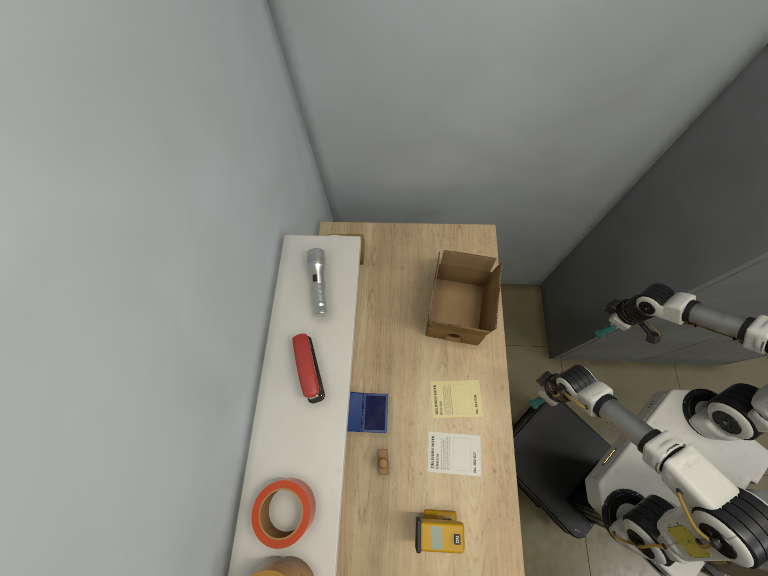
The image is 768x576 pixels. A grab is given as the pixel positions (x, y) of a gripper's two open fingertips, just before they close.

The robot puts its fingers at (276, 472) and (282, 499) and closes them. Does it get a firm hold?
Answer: Yes

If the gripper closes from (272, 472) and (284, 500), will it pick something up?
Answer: Yes

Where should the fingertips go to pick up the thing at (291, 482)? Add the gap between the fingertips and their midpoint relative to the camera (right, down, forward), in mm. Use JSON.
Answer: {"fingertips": [[272, 474], [279, 502]], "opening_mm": 52, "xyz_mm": [-210, 389, 705]}

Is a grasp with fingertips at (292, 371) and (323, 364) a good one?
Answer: Yes

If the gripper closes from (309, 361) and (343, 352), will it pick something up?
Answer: No

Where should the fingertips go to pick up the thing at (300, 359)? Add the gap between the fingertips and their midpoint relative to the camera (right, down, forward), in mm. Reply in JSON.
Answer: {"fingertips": [[295, 369], [320, 362]], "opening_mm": 55, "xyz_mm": [-164, 168, 781]}

